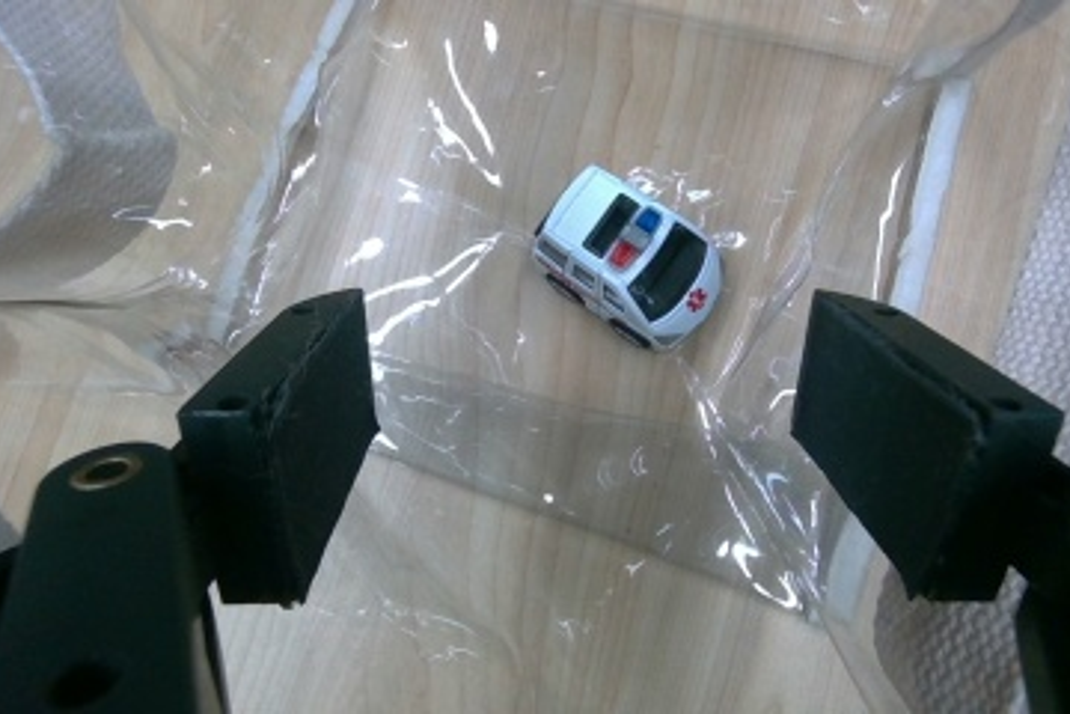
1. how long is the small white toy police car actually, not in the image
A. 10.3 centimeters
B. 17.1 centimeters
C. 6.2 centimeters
C
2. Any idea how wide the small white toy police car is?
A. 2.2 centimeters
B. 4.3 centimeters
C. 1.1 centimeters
B
